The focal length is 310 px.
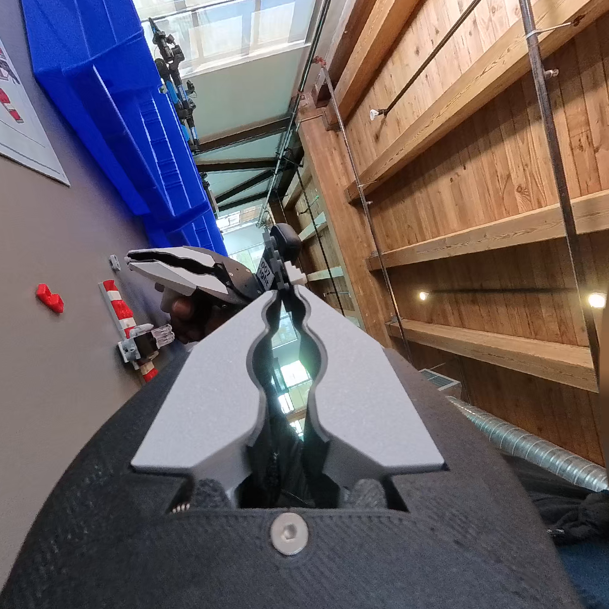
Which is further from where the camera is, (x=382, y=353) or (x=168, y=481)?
(x=382, y=353)

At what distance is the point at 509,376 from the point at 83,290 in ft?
14.310

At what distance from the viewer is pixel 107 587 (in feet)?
0.133

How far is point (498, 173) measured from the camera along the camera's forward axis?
2.985 meters

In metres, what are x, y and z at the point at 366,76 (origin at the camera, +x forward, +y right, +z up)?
(4.205, 0.768, 2.865)

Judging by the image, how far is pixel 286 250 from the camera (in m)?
0.361

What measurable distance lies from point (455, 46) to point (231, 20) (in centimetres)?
228.1

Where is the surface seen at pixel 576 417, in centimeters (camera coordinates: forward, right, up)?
(301.9, 254.2, -107.8)

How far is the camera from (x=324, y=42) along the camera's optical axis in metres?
4.210

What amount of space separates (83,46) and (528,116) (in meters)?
3.252

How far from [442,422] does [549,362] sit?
336.3cm

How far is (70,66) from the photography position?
10.41 inches

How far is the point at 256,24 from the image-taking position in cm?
362.3

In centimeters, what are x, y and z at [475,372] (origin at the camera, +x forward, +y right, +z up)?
(418.8, 222.9, -91.6)

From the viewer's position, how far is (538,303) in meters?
3.020

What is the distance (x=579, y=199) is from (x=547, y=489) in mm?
2594

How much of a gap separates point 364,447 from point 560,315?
3550 millimetres

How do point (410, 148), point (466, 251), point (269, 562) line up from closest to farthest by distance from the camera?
point (269, 562) < point (466, 251) < point (410, 148)

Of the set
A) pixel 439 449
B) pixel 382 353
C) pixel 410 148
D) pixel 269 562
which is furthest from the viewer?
pixel 410 148

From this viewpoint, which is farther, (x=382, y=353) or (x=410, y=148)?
(x=410, y=148)

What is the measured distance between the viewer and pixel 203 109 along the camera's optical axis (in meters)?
4.621

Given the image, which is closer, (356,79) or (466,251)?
(466,251)

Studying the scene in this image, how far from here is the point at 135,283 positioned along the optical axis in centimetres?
32.9
